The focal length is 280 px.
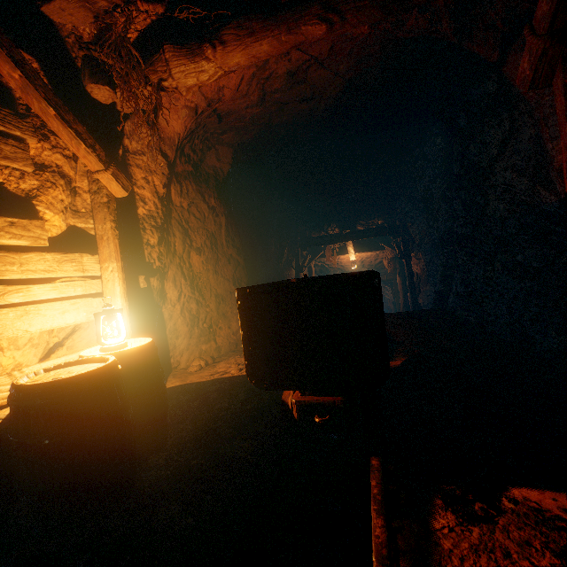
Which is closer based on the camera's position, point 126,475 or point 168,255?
point 126,475

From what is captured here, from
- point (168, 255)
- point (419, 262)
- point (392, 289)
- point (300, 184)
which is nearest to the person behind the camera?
point (168, 255)

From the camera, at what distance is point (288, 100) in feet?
16.0

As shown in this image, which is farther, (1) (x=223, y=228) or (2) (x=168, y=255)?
(1) (x=223, y=228)

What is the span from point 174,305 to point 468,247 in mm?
5638

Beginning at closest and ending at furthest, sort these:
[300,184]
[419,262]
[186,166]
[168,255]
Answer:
[168,255], [186,166], [300,184], [419,262]

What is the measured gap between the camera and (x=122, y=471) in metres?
2.03

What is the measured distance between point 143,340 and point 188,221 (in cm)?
315

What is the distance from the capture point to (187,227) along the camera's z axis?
5.45m

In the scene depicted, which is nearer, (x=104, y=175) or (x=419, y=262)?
(x=104, y=175)

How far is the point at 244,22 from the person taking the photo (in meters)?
2.55

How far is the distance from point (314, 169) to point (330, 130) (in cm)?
211

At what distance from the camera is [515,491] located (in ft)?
5.95

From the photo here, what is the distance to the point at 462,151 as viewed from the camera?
495cm

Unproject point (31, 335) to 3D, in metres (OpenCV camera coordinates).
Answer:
(-2.62, 0.54, 2.95)

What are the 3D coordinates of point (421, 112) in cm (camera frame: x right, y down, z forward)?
(281, -349, 578)

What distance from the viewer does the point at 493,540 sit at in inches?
57.9

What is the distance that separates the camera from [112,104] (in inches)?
125

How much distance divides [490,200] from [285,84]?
3.74 meters

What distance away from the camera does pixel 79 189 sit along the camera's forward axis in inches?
128

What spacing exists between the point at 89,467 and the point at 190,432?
4.43ft

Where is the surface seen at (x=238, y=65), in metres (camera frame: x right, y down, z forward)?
(-0.44, -2.15, 2.80)

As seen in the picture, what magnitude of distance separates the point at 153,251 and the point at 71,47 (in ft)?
7.92
